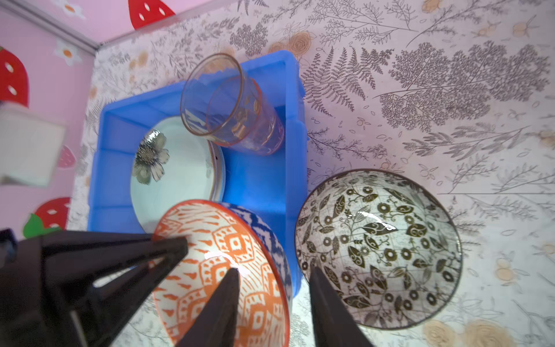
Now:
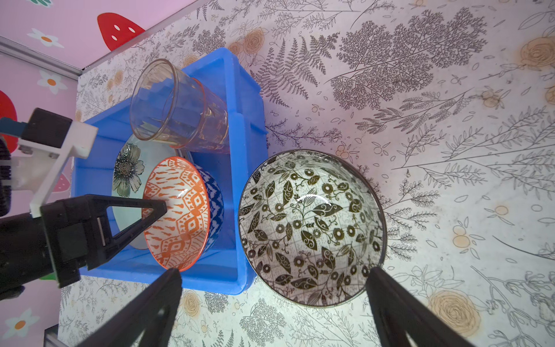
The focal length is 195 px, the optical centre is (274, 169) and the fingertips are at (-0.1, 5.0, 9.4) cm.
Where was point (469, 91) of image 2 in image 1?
[526, 127]
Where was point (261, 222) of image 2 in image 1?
[312, 234]
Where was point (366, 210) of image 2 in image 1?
[435, 237]
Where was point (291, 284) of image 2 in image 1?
[344, 301]
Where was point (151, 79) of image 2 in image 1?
[204, 71]
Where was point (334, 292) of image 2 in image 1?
[393, 315]
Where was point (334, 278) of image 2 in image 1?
[389, 300]
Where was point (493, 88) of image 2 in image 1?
[552, 129]
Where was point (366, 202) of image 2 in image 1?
[440, 230]
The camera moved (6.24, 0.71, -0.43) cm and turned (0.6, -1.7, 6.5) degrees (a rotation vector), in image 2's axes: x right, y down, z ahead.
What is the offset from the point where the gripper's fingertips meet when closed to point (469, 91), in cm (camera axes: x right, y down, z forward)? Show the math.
Same point in image 1: (526, 127)
Lens distortion: small
With the camera's turn undone = (526, 127) rotated by (-0.6, 1.7, -6.5) degrees = (535, 98)
Disparity in x = 535 − 469 = 66 px
Pixels from centre = 535 − 274 = 261 px
Depth = (focal length × move right − pixels from centre × move ahead) / disparity = (195 × 6.24 − 261 × (-0.43)) / 66 = (1216.8 − (-112.23)) / 66 = 1329.03 / 66 = 20.1 cm
Right of the camera ≈ 20.1 cm
Down from the camera ≈ -7.6 cm
From the fingertips = (right, down, depth) − fingertips = (20.1, -7.6, 20.1) − (-0.1, 5.0, 9.4) = (20.2, -12.6, 10.7) cm
If I closed now, would that point be between the fingertips? no
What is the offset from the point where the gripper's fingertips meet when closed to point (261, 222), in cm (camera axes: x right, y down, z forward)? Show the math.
Same point in image 1: (312, 234)
Lens distortion: small
With the camera's turn undone = (312, 234) rotated by (-0.6, 1.7, -6.5) degrees = (325, 232)
Disparity in x = 325 − 261 = 64 px
Pixels from centre = 325 − 274 = 51 px
Depth = (focal length × move right − pixels from centre × move ahead) / disparity = (195 × 6.24 − 51 × (-0.43)) / 64 = (1216.8 − (-21.93)) / 64 = 1238.73 / 64 = 19.4 cm
Right of the camera ≈ -1.2 cm
Down from the camera ≈ 5.0 cm
From the fingertips = (right, down, depth) − fingertips = (-1.2, 5.0, 19.4) − (-0.1, 5.0, 9.4) = (-1.1, 0.0, 10.0) cm
If I closed now, would that point be between the fingertips? no
